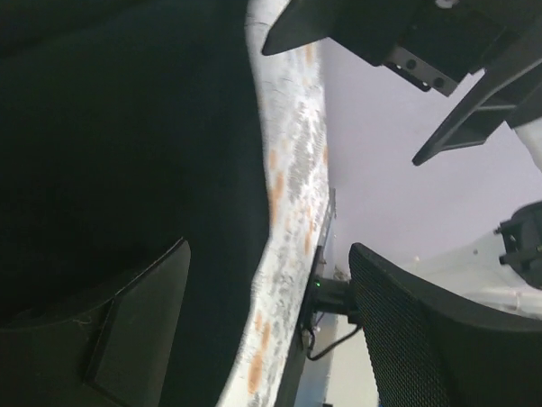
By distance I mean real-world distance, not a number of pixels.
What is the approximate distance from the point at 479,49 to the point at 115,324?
0.722 ft

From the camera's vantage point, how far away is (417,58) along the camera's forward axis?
210 mm

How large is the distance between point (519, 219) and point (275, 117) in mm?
330

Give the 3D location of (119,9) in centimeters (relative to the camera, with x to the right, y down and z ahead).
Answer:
(-6.2, -7.9, 14.2)

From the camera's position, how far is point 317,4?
0.188 meters

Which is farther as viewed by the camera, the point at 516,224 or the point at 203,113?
the point at 516,224

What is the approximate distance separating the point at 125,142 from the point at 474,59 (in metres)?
0.190

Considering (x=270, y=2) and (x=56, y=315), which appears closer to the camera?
(x=56, y=315)

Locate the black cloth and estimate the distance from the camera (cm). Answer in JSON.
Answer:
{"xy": [123, 122], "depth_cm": 14.6}

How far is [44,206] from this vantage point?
0.114 metres

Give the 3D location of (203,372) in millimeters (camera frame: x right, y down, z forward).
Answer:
(-42, 106, 219)

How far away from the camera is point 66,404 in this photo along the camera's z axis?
6.7cm

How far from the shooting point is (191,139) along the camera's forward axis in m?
0.194

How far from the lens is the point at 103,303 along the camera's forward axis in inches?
3.19

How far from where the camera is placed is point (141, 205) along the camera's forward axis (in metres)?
0.158

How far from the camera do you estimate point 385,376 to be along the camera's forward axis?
0.101 m

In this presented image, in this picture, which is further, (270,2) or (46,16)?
(270,2)

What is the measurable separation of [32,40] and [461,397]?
0.147 meters
